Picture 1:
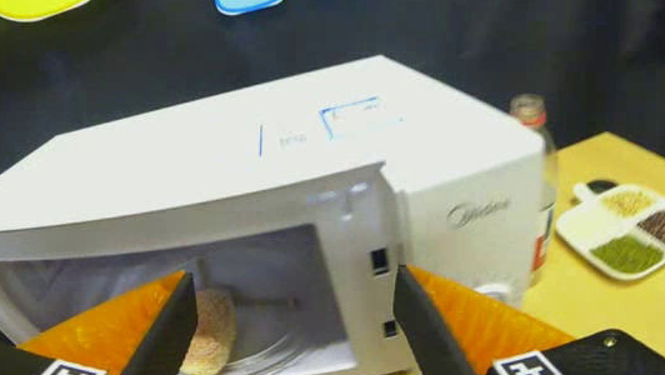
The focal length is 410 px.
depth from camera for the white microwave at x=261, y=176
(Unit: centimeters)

19.8 centimeters

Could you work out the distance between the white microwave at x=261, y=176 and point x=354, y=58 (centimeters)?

44.4 centimeters

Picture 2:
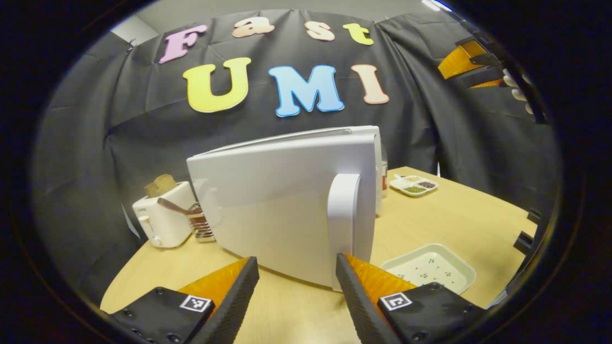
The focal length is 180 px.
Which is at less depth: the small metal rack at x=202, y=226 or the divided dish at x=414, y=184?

the small metal rack

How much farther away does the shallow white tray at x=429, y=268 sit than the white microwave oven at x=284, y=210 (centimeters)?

3.2 centimeters

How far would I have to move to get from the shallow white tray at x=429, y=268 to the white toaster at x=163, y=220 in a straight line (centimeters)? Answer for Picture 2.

64.9 centimeters

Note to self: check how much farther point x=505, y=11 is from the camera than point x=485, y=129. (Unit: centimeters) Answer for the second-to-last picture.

37.4 centimeters

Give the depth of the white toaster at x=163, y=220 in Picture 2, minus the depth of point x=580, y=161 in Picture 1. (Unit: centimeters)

-21.0 centimeters

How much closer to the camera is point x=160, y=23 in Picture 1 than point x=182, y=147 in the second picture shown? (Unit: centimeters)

14.7 centimeters

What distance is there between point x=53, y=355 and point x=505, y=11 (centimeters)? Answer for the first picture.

73.2 centimeters

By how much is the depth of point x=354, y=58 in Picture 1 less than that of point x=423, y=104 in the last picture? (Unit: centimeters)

34.2 centimeters

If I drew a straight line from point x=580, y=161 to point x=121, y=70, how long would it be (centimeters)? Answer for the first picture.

74.5 centimeters

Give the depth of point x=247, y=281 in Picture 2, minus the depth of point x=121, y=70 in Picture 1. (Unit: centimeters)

-41.7 centimeters

